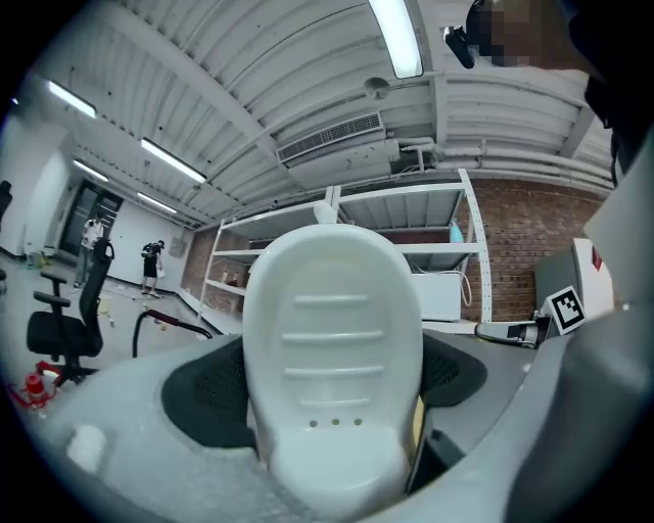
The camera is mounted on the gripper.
* **estimated 3D distance, the surface at (431, 217) to the surface at (278, 133) (meters):** 1.90
* **the surface at (318, 146) distance to camera (meters):** 1.35
* **depth order the surface at (431, 217) vs the surface at (249, 221) - farther:** surface at (249, 221)
* **depth to the surface at (215, 288) (meters):** 2.61
* **the surface at (458, 326)/the surface at (278, 133) closer to camera:** surface at (458, 326)
* **real distance the surface at (208, 142) to the surface at (215, 288) (meters):** 2.55
* **viewer distance to the surface at (208, 142) (meters):** 1.52
